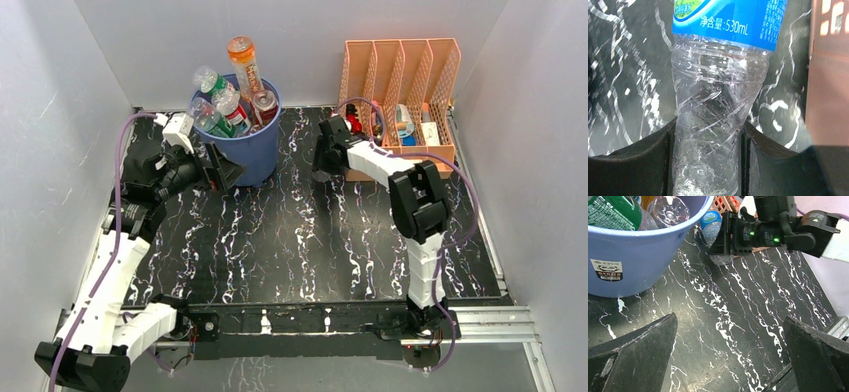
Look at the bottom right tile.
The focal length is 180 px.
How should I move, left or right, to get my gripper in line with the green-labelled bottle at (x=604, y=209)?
left
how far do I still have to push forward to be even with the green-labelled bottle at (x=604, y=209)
6.7 centimetres
